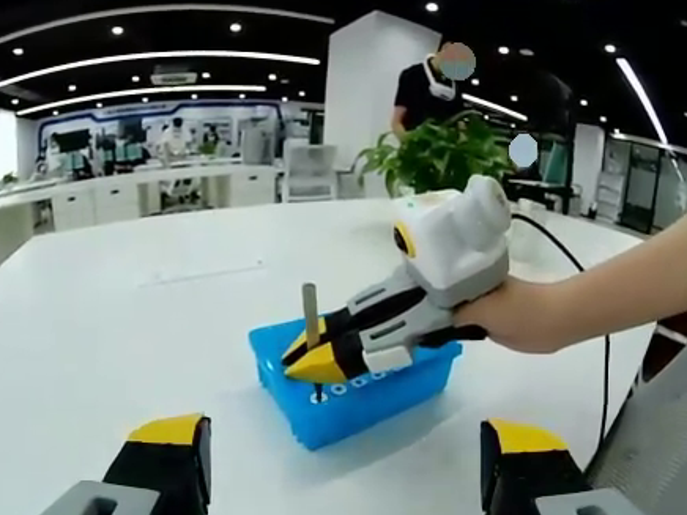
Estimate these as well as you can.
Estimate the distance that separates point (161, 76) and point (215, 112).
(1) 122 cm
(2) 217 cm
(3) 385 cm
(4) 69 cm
(1)
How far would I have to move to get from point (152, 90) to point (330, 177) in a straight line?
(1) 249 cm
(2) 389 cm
(2)
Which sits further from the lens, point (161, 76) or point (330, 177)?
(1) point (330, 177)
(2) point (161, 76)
(2)
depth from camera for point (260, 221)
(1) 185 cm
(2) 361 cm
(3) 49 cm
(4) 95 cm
(4)
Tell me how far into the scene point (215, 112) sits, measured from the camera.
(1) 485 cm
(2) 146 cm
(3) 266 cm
(1)
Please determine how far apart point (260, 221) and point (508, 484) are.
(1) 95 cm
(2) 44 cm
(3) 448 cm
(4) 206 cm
(1)
